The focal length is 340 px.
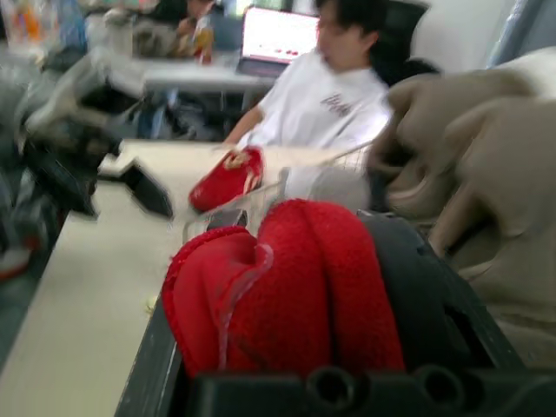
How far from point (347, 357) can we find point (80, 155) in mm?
282

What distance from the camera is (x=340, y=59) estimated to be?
88.0 centimetres

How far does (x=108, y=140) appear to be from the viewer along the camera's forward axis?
27.9 centimetres

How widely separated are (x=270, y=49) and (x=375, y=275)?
48.79 inches

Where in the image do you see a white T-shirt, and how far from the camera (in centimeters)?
[334,104], 87.9 centimeters

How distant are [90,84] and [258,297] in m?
0.262

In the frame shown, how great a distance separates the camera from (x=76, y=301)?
329 millimetres

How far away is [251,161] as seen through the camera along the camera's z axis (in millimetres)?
509

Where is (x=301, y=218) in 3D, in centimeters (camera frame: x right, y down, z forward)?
(0.5, 0.2, 6.6)

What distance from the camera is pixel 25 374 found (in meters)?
0.264

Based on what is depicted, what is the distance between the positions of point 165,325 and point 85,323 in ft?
1.016

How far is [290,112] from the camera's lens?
0.916 metres

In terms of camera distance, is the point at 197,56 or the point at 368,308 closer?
the point at 368,308

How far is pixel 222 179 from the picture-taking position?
0.482 m

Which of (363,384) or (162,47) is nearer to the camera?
(363,384)

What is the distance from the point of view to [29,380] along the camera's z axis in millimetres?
260

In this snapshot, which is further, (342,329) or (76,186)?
(76,186)

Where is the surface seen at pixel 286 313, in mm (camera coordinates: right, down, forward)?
(2, 18, 56)
